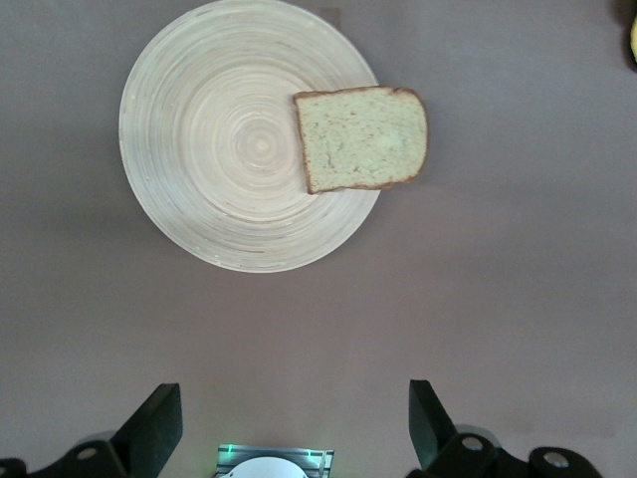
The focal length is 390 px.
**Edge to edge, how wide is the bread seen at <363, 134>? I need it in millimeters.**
139 millimeters, roughly.

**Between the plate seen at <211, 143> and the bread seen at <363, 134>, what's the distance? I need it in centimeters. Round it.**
Roughly 18 centimeters.

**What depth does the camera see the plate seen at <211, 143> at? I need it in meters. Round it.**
Around 0.46 meters.

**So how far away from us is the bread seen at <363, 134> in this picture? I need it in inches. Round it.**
Approximately 17 inches.

